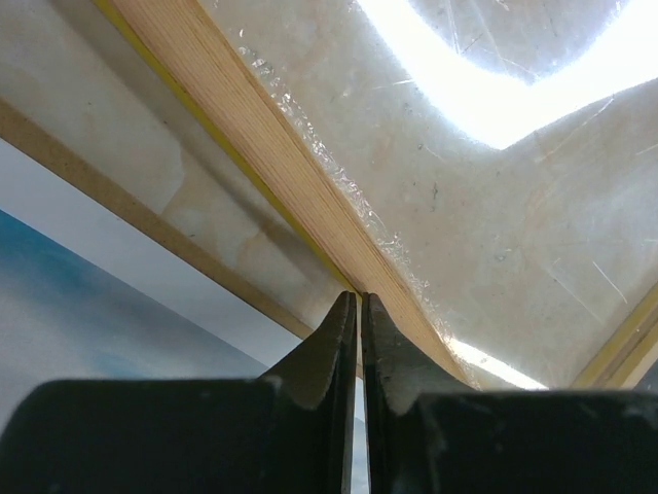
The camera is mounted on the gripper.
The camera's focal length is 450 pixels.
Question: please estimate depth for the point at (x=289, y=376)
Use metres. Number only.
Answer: 0.081

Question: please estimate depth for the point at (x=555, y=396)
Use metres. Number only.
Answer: 0.032

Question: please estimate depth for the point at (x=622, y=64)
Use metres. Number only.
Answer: 0.200

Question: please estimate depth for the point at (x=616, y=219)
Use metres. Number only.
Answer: 0.232

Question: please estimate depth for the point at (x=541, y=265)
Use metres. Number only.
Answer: 0.216

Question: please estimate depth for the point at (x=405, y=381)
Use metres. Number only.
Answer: 0.076

